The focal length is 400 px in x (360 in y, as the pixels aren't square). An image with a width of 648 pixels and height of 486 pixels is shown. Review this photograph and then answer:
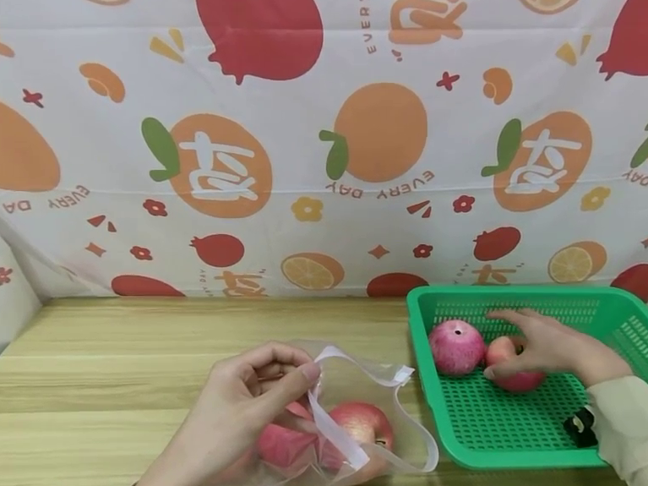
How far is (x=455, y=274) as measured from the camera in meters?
0.66

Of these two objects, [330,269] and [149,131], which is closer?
[149,131]

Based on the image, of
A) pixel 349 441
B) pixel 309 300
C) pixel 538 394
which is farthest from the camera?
pixel 309 300

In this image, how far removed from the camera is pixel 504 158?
1.622 feet

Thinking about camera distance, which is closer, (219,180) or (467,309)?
(219,180)

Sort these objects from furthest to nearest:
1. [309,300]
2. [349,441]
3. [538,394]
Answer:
[309,300] > [538,394] > [349,441]

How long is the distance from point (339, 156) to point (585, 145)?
321 mm

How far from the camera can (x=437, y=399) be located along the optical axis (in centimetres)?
41.4

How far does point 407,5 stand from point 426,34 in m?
0.03

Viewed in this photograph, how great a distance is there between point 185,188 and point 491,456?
0.49 metres

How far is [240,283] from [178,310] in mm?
108

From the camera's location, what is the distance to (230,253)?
1.970 ft

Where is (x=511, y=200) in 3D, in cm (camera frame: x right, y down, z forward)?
(26.4, -6.6, 54.5)

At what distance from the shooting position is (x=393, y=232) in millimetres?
572

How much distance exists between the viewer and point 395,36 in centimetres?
38.7

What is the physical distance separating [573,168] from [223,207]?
0.47 m

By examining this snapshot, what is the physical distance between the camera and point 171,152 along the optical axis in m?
0.48

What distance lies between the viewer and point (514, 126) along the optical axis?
463mm

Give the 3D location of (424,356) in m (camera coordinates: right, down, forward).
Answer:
(0.118, 0.150, 0.461)

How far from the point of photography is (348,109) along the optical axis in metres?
0.44

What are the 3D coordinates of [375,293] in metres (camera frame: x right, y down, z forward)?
(0.089, 0.097, 0.681)

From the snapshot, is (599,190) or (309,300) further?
(309,300)

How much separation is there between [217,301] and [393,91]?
456 mm
